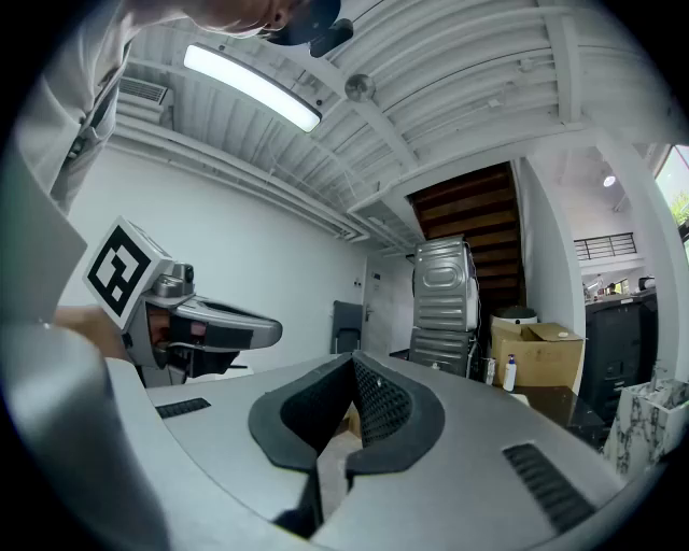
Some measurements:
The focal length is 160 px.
Now find how far the surface at <243, 161> is from the surface at <390, 230>.
A. 47 cm
B. 101 cm
C. 470 cm
D. 217 cm
D
what depth is the surface at <285, 152> at
A. 53 cm
B. 90 cm
C. 153 cm
C
Give the 3D distance separating the surface at <339, 131> and the surface at <285, 152>.
A. 26 cm
B. 111 cm
C. 68 cm
D. 42 cm
C
Checking: how far is the surface at <243, 161> from my camera right now?
A. 83 cm
B. 135 cm
B
Out of the surface at <339, 131> and the surface at <491, 228>, which one is the farther away?
A. the surface at <491, 228>
B. the surface at <339, 131>
A
Camera-to-surface at <390, 230> range?
A. 176 cm
B. 124 cm
C. 249 cm
C
